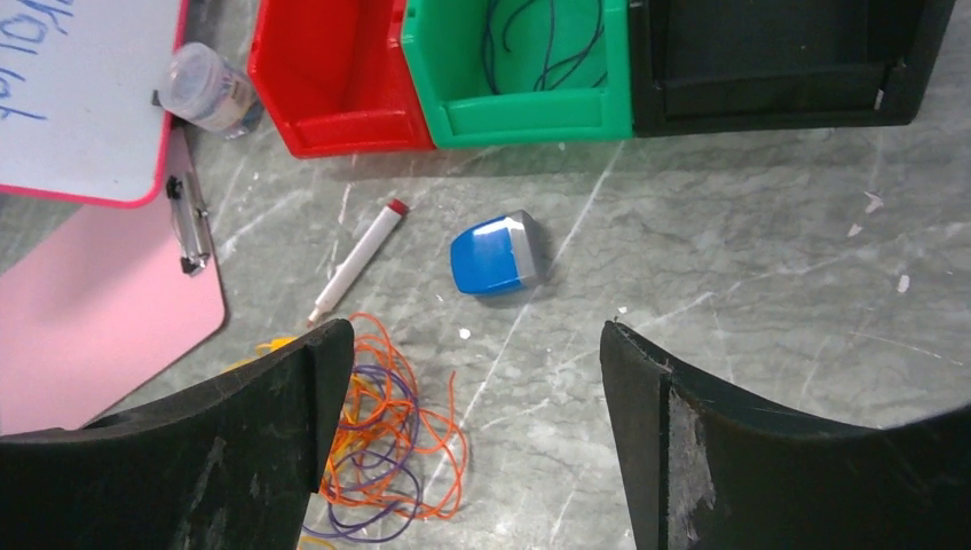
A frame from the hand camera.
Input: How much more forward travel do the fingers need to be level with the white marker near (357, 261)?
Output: Approx. 14.7cm.
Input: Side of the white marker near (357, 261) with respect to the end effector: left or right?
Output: Left.
